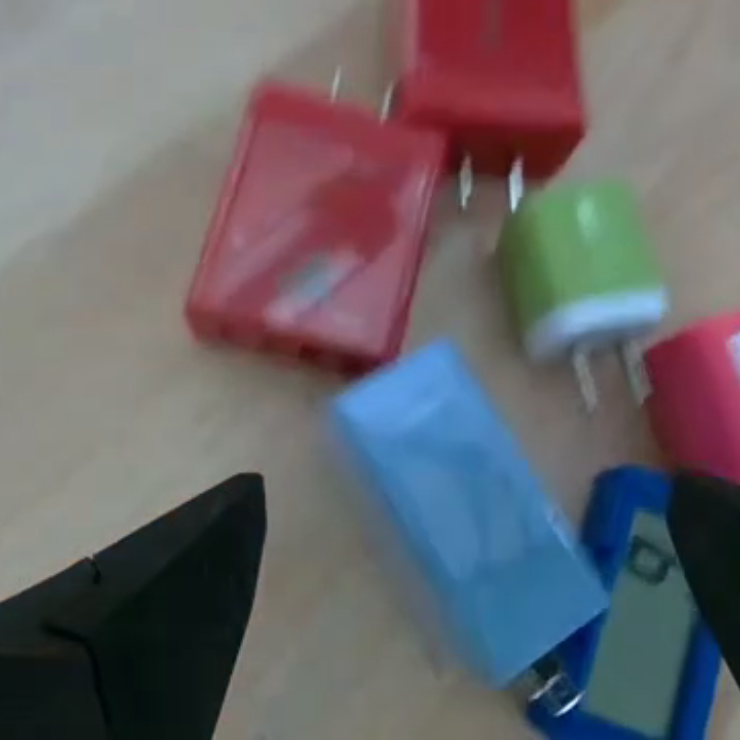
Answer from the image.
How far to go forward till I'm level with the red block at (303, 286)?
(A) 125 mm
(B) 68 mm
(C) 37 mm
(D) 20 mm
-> (C)
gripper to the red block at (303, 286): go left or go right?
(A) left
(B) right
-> (A)
